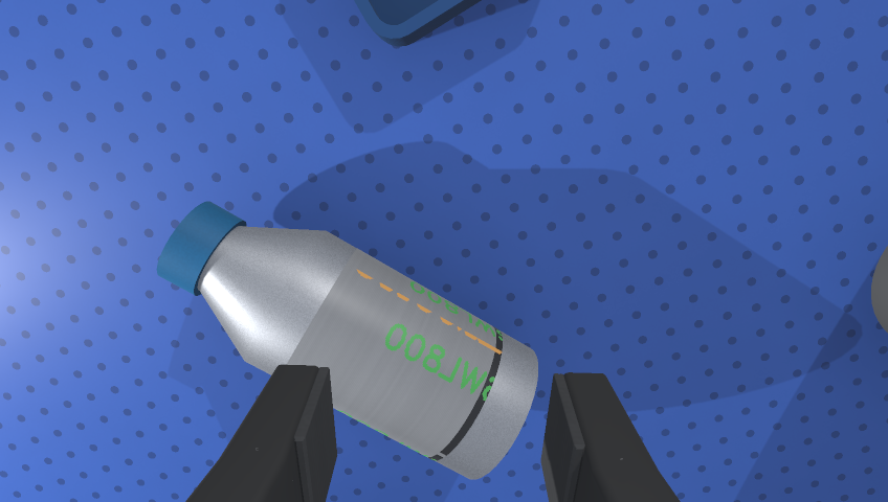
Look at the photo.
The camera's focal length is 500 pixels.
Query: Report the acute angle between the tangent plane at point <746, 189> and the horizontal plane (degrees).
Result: 0°
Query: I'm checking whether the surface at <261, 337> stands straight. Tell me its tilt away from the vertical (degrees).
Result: 82°
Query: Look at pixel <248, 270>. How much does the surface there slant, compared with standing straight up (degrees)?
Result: 51°
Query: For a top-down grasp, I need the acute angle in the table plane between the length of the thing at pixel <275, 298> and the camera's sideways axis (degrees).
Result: 31°
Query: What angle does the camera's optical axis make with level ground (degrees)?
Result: 74°
